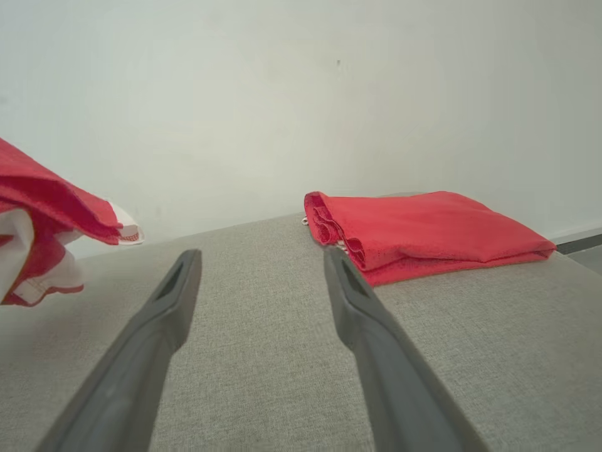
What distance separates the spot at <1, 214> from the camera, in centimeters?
Roughly 17.3 cm from the viewpoint.

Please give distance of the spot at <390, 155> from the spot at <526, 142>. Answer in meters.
Approximately 0.291 m.

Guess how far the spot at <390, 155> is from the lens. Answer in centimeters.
The camera is 62.9 cm from the spot at <390, 155>.

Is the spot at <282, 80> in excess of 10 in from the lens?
yes

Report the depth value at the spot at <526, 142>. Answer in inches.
Estimated at 26.4 in.

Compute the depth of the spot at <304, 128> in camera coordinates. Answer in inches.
Approximately 22.8 in.

